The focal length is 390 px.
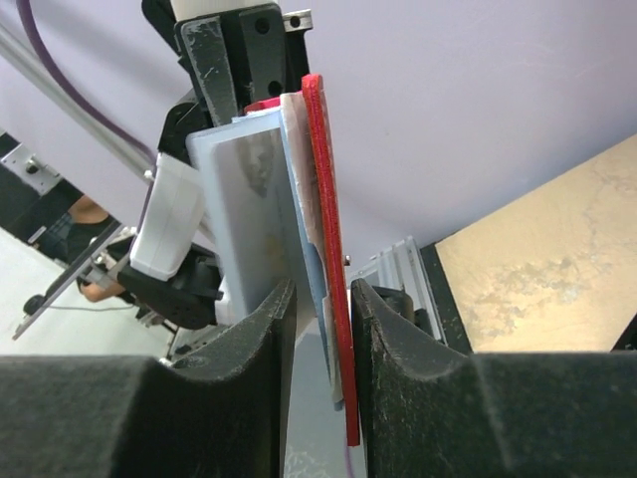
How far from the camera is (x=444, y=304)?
646mm

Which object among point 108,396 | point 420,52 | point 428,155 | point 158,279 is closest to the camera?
point 108,396

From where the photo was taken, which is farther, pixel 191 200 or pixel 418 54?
pixel 418 54

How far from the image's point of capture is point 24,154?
974 mm

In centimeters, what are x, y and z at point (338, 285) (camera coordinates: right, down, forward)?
(0.5, 1.4, 13.3)

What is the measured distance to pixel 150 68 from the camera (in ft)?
1.996

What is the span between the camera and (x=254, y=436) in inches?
2.72

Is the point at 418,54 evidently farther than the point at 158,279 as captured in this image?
Yes

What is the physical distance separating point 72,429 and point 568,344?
55.7 centimetres

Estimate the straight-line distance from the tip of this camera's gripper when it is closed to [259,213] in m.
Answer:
0.039

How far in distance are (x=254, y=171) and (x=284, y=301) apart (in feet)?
0.195

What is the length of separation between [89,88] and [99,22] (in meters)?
0.108

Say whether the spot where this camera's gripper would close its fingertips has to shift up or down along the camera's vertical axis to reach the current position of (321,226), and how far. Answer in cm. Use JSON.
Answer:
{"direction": "up", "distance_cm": 2.2}

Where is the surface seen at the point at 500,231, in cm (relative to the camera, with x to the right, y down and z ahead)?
(30.2, -2.2, 67.1)

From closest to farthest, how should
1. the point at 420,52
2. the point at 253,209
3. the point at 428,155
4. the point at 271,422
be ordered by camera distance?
the point at 271,422, the point at 253,209, the point at 420,52, the point at 428,155

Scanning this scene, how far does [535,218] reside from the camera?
2.100ft

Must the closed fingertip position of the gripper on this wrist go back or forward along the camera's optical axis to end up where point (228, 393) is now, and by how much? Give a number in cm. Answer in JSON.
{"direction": "back", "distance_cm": 9.7}

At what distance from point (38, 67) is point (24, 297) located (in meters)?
2.375

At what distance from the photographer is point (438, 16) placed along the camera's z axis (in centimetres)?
56.7

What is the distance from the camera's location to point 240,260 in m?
0.158

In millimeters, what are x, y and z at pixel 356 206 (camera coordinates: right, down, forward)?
(62, -74, 768)

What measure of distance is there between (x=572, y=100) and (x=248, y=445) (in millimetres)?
750

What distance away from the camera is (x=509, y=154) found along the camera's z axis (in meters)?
0.689

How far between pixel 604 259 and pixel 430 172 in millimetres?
310

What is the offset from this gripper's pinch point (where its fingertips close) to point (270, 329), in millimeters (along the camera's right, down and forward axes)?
(-12, 5, -55)

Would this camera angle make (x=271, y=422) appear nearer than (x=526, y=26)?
Yes

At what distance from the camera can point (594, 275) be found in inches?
20.07
